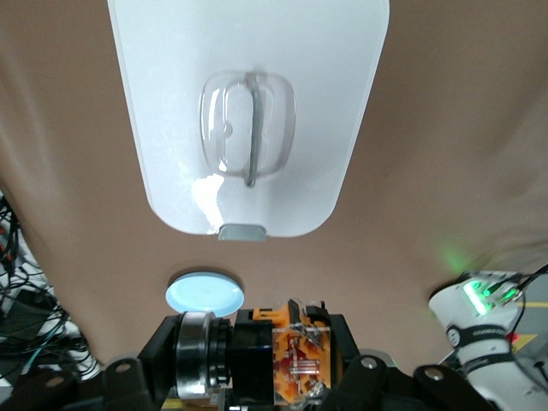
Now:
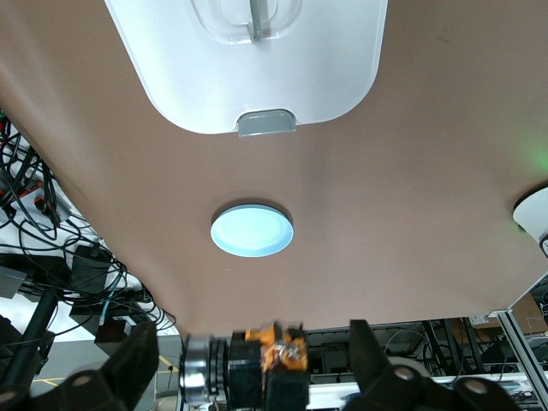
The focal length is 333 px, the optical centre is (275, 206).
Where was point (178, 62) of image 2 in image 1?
[181, 183]
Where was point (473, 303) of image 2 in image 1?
hidden
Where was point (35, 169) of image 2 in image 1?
[2, 218]
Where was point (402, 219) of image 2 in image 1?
[340, 297]
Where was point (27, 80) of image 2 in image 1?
[24, 148]
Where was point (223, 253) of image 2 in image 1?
[172, 311]
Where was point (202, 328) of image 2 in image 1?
hidden
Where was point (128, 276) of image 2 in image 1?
[68, 323]
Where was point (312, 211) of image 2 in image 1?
[263, 283]
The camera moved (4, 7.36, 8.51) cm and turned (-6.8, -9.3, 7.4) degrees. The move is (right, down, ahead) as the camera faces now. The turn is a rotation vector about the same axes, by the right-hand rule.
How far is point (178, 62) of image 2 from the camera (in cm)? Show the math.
In image 1: (181, 183)
Lens distortion: small
Without the rotation = (181, 183) rotated by (6.8, 9.3, -7.4) degrees = (232, 153)
Disparity in y = 153 - 62 = 91 px
Pixels from centre = 153 - 206 = -53 px
Depth = (focal length * move down - pixels from centre * move ahead) / disparity = (333 * 7.36 - (-53) * 8.51) / 91 = (2450.88 - (-451.03)) / 91 = 2901.91 / 91 = 31.9 cm
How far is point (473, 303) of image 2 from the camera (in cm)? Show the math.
In image 1: hidden, so can't triangulate
Depth by eye ≈ 115.5 cm
